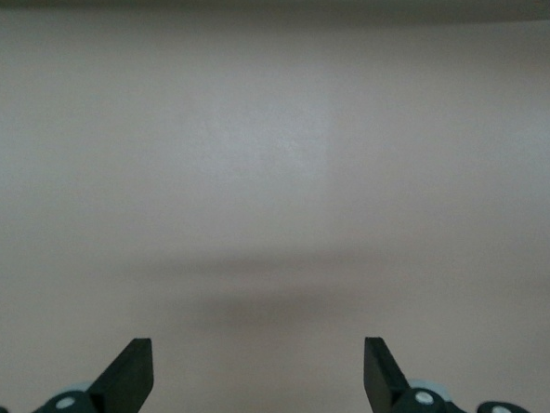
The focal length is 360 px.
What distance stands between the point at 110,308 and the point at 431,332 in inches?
21.40

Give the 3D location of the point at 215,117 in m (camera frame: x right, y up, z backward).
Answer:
(-0.097, 0.143, -0.584)

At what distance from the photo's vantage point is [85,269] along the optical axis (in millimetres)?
591

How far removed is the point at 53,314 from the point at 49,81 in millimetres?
377

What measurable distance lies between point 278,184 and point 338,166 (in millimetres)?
104

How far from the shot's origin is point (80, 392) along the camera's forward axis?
0.361ft

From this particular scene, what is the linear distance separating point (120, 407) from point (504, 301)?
67.1 centimetres

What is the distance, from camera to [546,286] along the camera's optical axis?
2.007 feet

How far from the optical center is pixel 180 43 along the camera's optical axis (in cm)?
57.7

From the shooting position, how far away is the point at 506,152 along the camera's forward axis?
1.965 ft

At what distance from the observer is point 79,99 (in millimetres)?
578

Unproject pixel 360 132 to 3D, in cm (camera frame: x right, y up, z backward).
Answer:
(14.0, 12.2, -59.1)

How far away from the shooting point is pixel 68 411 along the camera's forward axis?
100 mm

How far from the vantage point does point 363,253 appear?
23.64 inches

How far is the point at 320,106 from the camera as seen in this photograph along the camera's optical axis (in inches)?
23.14

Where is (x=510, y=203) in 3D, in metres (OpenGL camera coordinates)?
(0.402, 0.006, -0.603)

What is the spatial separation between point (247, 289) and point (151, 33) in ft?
1.45

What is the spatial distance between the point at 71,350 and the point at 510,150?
0.81 meters
